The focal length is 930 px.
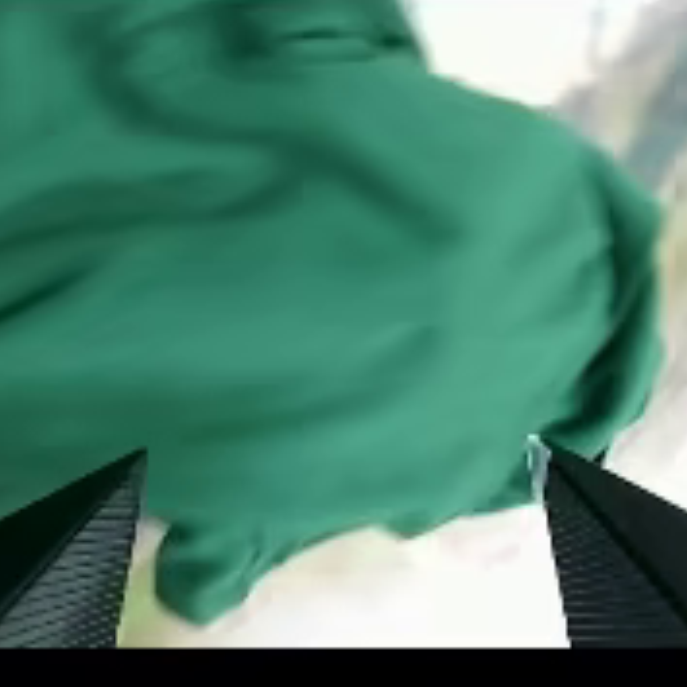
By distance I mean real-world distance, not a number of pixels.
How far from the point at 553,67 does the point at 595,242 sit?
64 millimetres

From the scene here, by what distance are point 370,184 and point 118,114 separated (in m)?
0.078

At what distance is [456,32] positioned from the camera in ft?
0.921

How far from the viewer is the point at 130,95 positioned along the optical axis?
0.251 m

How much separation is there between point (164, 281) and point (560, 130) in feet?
0.446

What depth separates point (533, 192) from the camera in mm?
306

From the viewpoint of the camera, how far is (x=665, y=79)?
1.019 feet

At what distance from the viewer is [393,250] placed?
11.62 inches

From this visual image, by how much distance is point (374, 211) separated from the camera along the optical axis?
0.288 metres

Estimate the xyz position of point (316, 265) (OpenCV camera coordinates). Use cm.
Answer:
(-0.8, -2.4, 28.8)

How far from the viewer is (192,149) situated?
0.861ft

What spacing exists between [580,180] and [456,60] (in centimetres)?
6.2

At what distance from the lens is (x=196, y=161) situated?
0.264 meters

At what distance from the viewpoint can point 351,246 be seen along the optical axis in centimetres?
29.0

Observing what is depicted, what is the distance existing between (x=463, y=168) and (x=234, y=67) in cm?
7.9

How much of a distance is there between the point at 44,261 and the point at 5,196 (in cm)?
2.1

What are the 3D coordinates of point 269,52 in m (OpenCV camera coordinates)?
(-0.021, -0.081, 0.259)

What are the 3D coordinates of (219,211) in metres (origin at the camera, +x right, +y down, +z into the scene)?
(-0.036, -0.039, 0.271)
